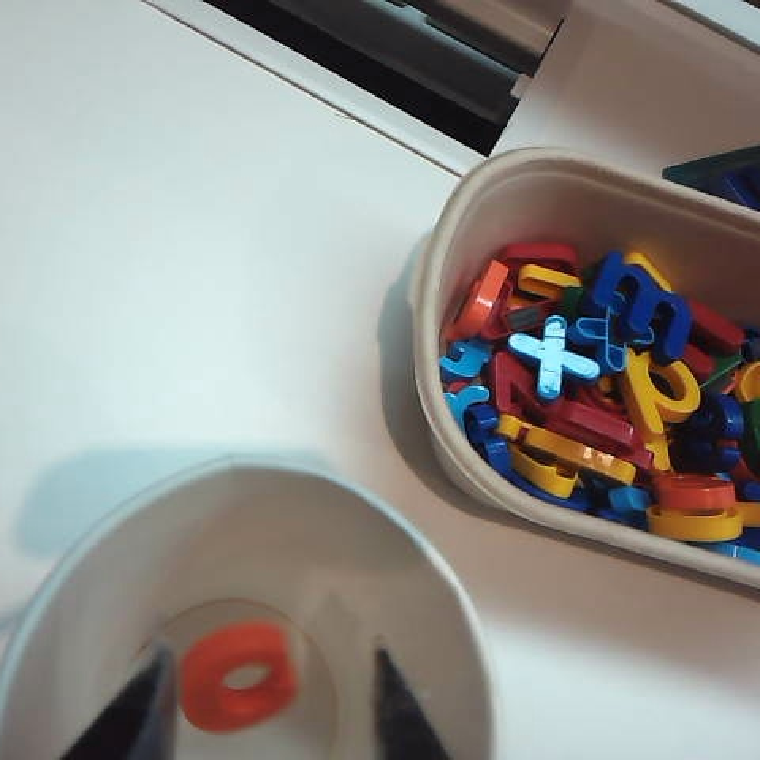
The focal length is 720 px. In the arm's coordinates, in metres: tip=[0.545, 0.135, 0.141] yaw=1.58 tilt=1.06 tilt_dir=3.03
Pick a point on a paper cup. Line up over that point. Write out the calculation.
Paper cup: pixel (110, 547)
Spot straight below the gripper: (224, 706)
Error right in the picture ≈ -0.024 m
Error up in the picture ≈ 0.016 m
Picture right, in the arm's axes = (cos(yaw), sin(yaw)) = (cos(1.58), sin(1.58)) = (-0.009, 1.000)
Picture up, in the arm's axes = (-sin(yaw), cos(yaw)) = (-1.000, -0.009)
Move = error right · picture right + error up · picture up = -0.024 · (-0.009, 1.000) + 0.016 · (-1.000, -0.009) = (-0.016, -0.024) m
Goal = tip + move = (0.545, 0.135) + (-0.016, -0.024) = (0.529, 0.111) m
Distance to move = √((-0.016)² + (-0.024)²) = 0.029 m
Lined up to begin with (within 0.02 m)? 0.029 ≥ 0.02, so no
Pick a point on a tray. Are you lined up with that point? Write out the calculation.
Tray: pixel (433, 353)
Spot straight below the gripper: (224, 706)
Error right in the picture ≈ 0.041 m
Error up in the picture ≈ 0.078 m
Picture right, in the arm's axes = (cos(yaw), sin(yaw)) = (cos(1.58), sin(1.58)) = (-0.009, 1.000)
Picture up, in the arm's axes = (-sin(yaw), cos(yaw)) = (-1.000, -0.009)
Move = error right · picture right + error up · picture up = 0.041 · (-0.009, 1.000) + 0.078 · (-1.000, -0.009) = (-0.078, 0.040) m
Goal = tip + move = (0.545, 0.135) + (-0.078, 0.040) = (0.467, 0.175) m
Distance to move = √((-0.078)² + 0.040²) = 0.088 m
Lined up (within 0.02 m)? 0.088 ≥ 0.02, so no
